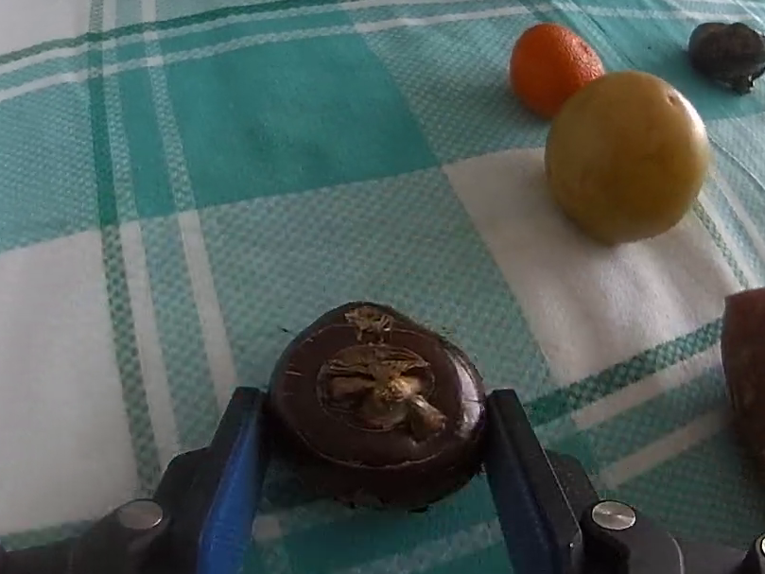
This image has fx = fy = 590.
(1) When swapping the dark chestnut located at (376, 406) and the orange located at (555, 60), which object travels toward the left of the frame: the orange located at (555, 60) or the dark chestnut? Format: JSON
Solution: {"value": "the orange"}
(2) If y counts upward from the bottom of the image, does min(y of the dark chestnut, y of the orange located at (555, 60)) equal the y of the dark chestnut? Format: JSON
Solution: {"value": "yes"}
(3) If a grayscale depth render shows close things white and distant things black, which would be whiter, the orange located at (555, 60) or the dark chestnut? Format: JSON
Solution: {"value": "the dark chestnut"}
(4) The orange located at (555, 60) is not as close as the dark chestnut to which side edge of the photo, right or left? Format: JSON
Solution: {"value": "left"}
